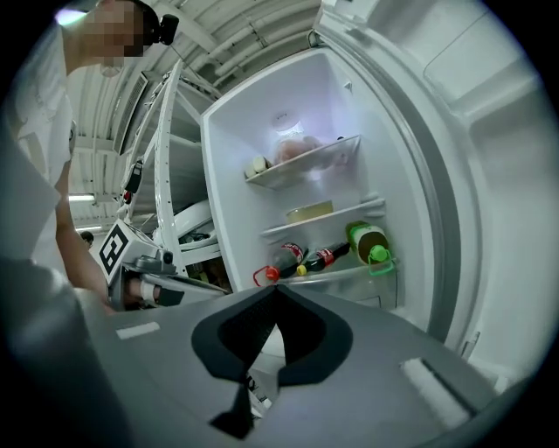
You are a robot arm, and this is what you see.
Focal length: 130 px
In camera coordinates, the spot at pixel (321, 213) has a depth of 41.6 centimetres.
In camera coordinates, the container near (309, 211) has a depth of 41.5 centimetres.
In camera coordinates, the spot at pixel (211, 295) has a depth of 11.5 centimetres.
In camera coordinates, the spot at pixel (214, 266) has a depth of 92.5 centimetres.
In camera coordinates, the spot at pixel (312, 133) has a depth of 55.2 centimetres.
In camera coordinates, the spot at pixel (389, 241) has a depth of 32.7 centimetres.
